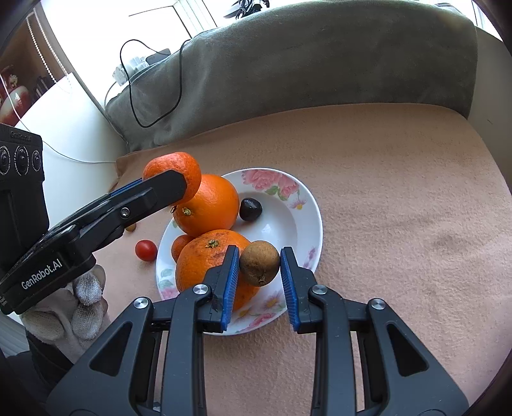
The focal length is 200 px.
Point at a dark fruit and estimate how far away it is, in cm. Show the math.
Position in the image: (251, 210)
Opposite edges: (248, 221), (253, 198)
Size in pixels = sqrt((253 - 248)**2 + (221 - 198)**2) = 24 px
True size ~ 2.5 cm
Distance = focal length * true size / size in pixels = 200 * 2.5 / 24 = 20.8 cm
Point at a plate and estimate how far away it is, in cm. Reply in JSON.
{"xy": [290, 220], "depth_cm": 18.4}
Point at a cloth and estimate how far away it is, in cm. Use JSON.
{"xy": [312, 54], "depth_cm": 20.8}
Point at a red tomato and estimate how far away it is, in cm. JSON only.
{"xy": [146, 250], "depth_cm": 23.0}
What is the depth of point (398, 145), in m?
0.195
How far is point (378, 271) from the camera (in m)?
0.133
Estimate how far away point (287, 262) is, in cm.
10.0
